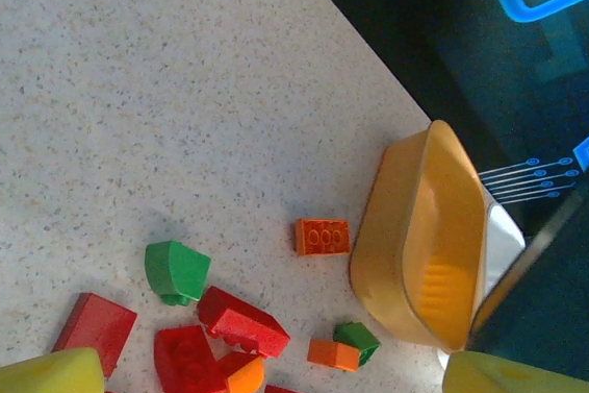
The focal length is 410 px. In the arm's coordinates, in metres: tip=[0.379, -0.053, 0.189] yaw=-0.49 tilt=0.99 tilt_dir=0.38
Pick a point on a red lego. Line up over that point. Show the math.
Red lego: at (230, 318)
Where the gripper would land: (43, 336)
Error right in the image ≈ 0.101 m
Error up in the image ≈ 0.010 m
Image right, in the arm's axes = (cos(yaw), sin(yaw)) = (cos(-0.49), sin(-0.49)) = (0.882, -0.471)
Image up, in the arm's axes = (-sin(yaw), cos(yaw)) = (0.471, 0.882)
Move = error right × image right + error up × image up = 0.101 × (0.882, -0.471) + 0.010 × (0.471, 0.882) = (0.094, -0.039) m
Target = tip + move = (0.379, -0.053) + (0.094, -0.039) = (0.473, -0.092) m
Distance to move = √(0.094² + (-0.039)²) = 0.102 m
Already lined up (within 0.02 m)? 0.102 ≥ 0.02, so no
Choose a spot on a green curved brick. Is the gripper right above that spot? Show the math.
Green curved brick: at (177, 269)
Where the gripper would land: (43, 336)
Error right in the image ≈ 0.061 m
Error up in the image ≈ 0.039 m
Image right, in the arm's axes = (cos(yaw), sin(yaw)) = (cos(-0.49), sin(-0.49)) = (0.882, -0.471)
Image up, in the arm's axes = (-sin(yaw), cos(yaw)) = (0.471, 0.882)
Move = error right × image right + error up × image up = 0.061 × (0.882, -0.471) + 0.039 × (0.471, 0.882) = (0.072, 0.006) m
Target = tip + move = (0.379, -0.053) + (0.072, 0.006) = (0.451, -0.047) m
Distance to move = √(0.072² + 0.006²) = 0.072 m
Lined up (within 0.02 m)? 0.072 ≥ 0.02, so no
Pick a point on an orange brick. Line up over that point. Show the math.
Orange brick: at (321, 237)
Where the gripper would land: (43, 336)
Error right in the image ≈ 0.205 m
Error up in the image ≈ 0.079 m
Image right, in the arm's axes = (cos(yaw), sin(yaw)) = (cos(-0.49), sin(-0.49)) = (0.882, -0.471)
Image up, in the arm's axes = (-sin(yaw), cos(yaw)) = (0.471, 0.882)
Move = error right × image right + error up × image up = 0.205 × (0.882, -0.471) + 0.079 × (0.471, 0.882) = (0.218, -0.027) m
Target = tip + move = (0.379, -0.053) + (0.218, -0.027) = (0.597, -0.080) m
Distance to move = √(0.218² + (-0.027)²) = 0.220 m
Already lined up (within 0.02 m)? 0.220 ≥ 0.02, so no
